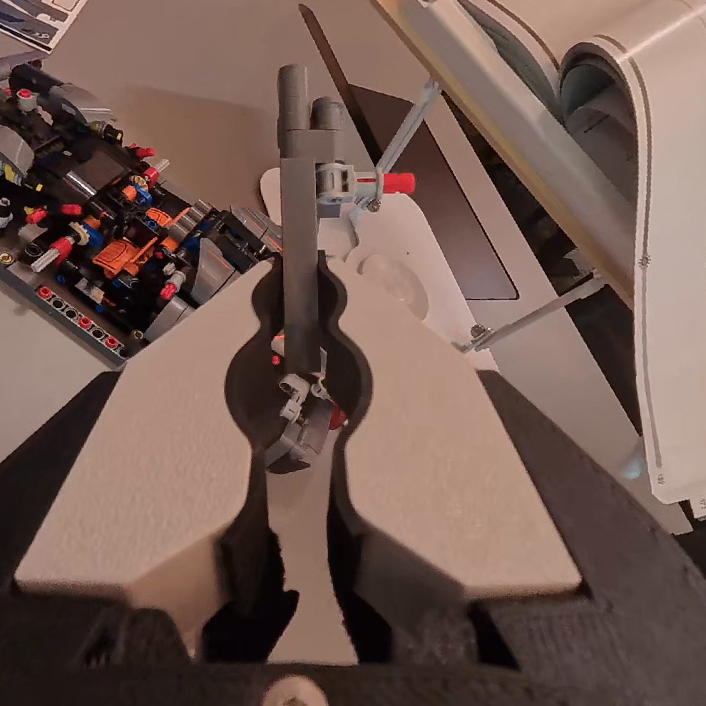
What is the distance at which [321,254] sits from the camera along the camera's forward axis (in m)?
0.128

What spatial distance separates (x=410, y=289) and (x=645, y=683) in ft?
1.260

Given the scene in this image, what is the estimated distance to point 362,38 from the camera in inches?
24.85

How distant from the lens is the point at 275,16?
21.41 inches

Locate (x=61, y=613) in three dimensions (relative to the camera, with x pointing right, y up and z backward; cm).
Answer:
(-3.1, -2.7, -6.0)

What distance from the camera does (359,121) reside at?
537 millimetres

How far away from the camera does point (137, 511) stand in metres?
0.070

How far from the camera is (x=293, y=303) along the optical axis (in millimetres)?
126

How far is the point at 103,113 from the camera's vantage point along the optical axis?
0.962 feet

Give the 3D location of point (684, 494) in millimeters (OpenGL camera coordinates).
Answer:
(144, -61, -277)

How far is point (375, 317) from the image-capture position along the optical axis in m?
0.109

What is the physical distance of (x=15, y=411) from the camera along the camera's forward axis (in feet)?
0.803

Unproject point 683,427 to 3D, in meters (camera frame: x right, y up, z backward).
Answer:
(0.142, -0.030, -0.271)
